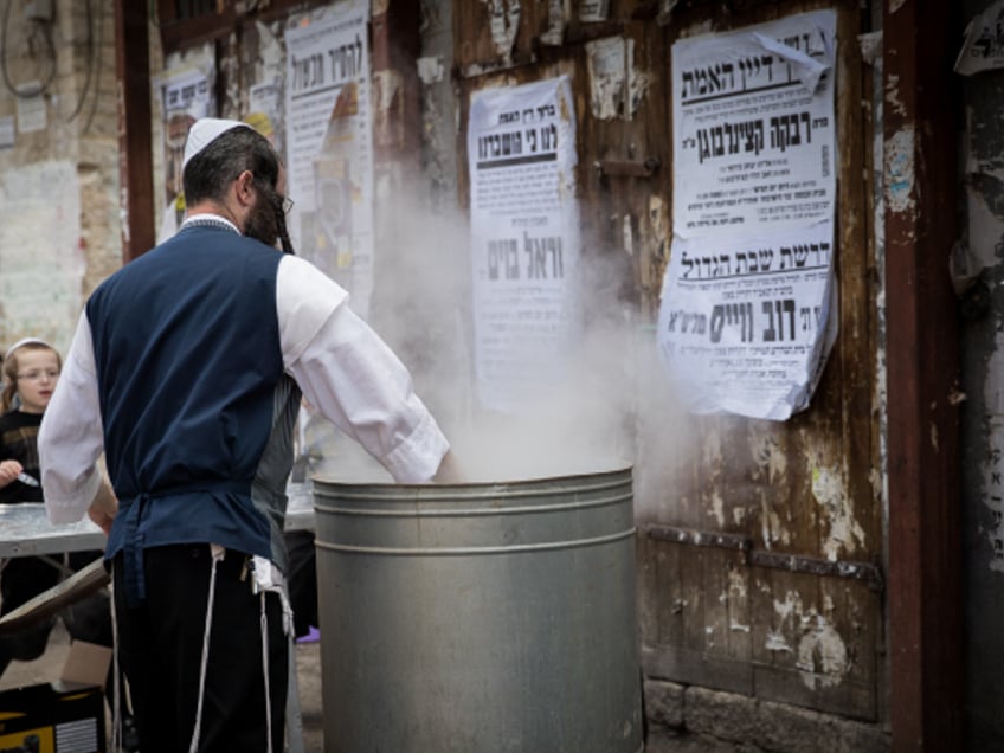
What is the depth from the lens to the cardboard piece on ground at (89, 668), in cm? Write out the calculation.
Opposite edges: (63, 664), (111, 664)
Actual size across the view ≈ 17.9 cm
Size in pixels = 111 − 63 = 48 px
Focal length ≈ 1610 px
Depth = focal length × actual size / size in pixels = 1610 × 17.9 / 48 = 600.4 cm
